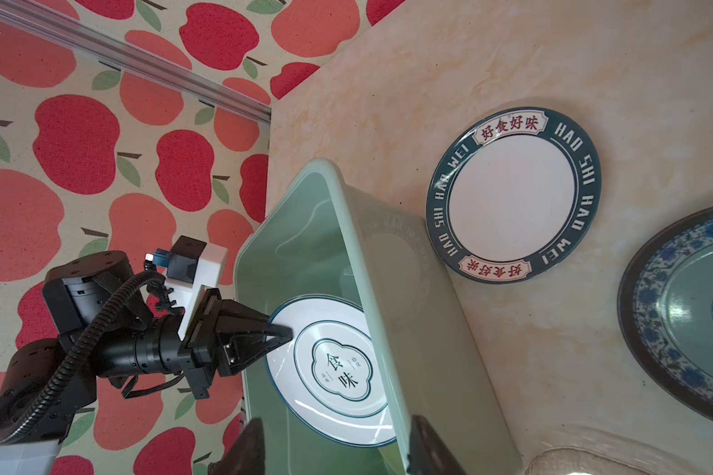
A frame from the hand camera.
### Thinking about the lettered plate at 513,193, would the teal floral oval plate at 692,293 need to go farther away from the camera or closer to the camera to end up in the same spot?
Farther.

### Which way must the teal floral oval plate at 692,293 move to reach the lettered plate at 513,193, left or right?
Left.

### With the gripper fingers opening to 7.4cm, is the lettered plate at 513,193 too wide to fit between them? Yes or no?
Yes.

### If you start at the teal floral oval plate at 692,293 and move toward the lettered plate at 513,193 in the picture, do you go down or up?
Up.

